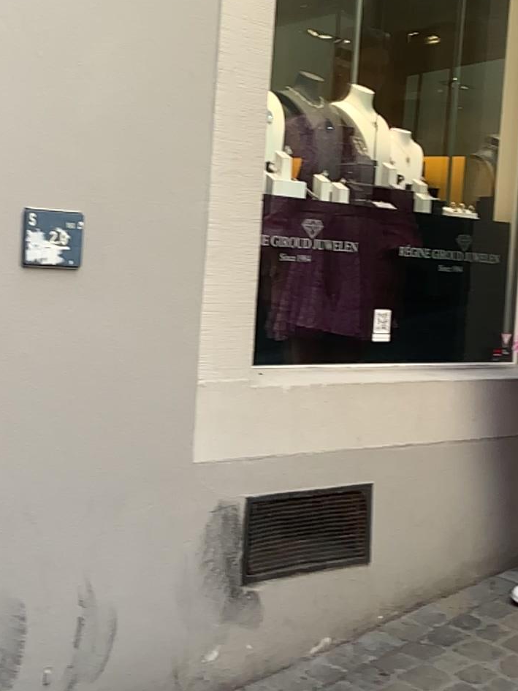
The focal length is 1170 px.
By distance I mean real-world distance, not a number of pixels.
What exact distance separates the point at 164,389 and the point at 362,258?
1.10 metres

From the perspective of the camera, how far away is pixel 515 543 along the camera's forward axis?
3.66 m

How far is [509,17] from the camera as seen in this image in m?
4.00

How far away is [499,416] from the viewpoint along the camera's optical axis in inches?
139

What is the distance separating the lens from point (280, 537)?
2967 millimetres

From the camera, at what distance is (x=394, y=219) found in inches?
144

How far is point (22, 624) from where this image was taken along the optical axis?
2445 millimetres

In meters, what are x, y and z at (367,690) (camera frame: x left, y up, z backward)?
(-0.26, -0.83, -2.87)

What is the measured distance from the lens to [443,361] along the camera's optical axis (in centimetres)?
348

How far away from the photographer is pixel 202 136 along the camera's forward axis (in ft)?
8.75

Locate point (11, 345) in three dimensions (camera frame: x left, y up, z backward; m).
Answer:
(0.50, 0.00, -2.36)

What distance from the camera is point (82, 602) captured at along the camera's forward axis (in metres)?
2.55

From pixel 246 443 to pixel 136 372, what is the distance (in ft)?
1.28

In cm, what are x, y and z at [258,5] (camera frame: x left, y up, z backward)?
(0, 79, -272)
